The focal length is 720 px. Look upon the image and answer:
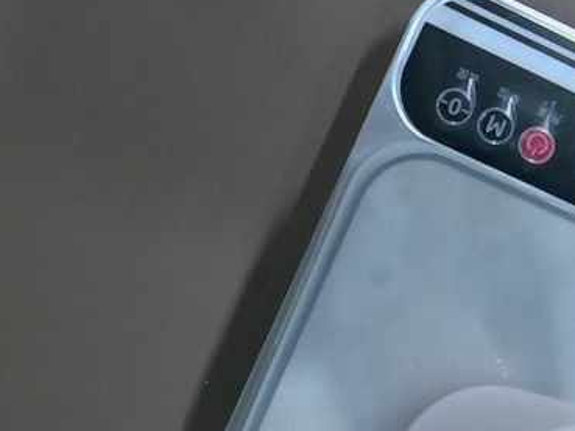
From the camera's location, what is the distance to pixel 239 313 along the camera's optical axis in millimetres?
247

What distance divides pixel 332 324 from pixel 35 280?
102 mm

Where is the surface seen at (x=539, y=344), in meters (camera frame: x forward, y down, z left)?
(0.210, 0.038, -0.074)

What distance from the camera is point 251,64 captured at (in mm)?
243

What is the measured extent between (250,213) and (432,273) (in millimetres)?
68

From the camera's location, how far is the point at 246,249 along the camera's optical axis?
0.806 ft

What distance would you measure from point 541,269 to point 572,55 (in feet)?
0.230

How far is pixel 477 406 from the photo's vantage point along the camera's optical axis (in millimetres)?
200

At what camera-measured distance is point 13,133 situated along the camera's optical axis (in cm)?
24.3

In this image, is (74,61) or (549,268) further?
(74,61)

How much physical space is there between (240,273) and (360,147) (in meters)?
0.061

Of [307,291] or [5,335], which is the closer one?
[307,291]

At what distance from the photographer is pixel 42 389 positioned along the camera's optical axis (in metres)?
0.247

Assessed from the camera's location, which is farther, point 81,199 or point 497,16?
point 81,199

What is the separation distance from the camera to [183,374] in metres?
0.248

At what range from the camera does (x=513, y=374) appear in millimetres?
211

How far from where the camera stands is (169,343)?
24.7cm

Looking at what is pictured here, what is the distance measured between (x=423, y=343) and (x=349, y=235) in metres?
0.038

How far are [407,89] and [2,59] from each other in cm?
13.1

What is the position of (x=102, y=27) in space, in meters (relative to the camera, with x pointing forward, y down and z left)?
(0.242, -0.062, 0.061)

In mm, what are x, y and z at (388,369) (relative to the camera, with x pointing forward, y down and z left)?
(210, 45, -29)
